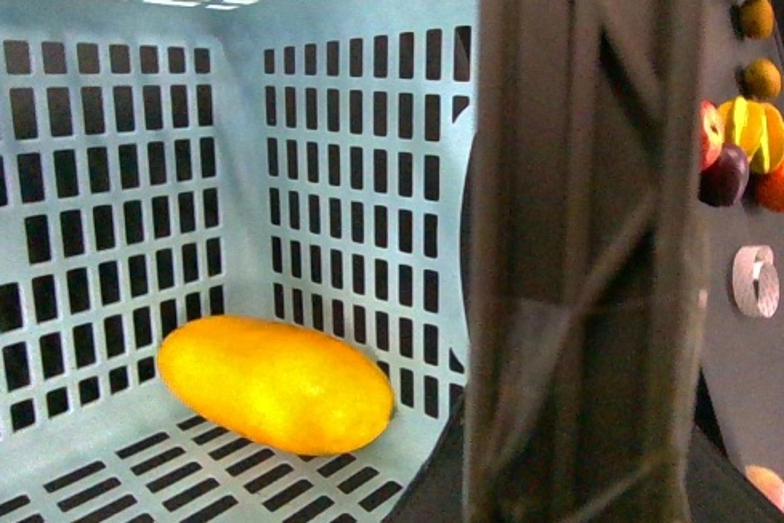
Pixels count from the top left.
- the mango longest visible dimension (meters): 0.126
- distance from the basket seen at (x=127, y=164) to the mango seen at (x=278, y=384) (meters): 0.132
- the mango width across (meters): 0.058
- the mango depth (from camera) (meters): 0.301
